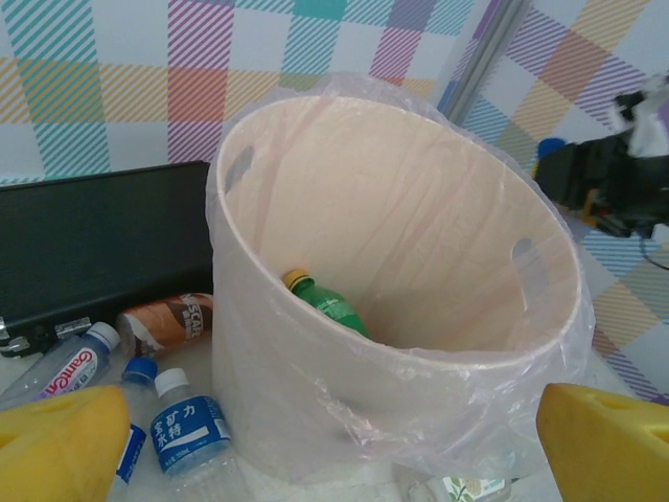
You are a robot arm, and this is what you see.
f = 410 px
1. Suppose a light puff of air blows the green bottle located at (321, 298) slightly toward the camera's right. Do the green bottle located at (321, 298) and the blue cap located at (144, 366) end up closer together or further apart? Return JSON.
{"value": "further apart"}
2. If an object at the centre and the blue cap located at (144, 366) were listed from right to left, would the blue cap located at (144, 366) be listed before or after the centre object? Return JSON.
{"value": "after"}
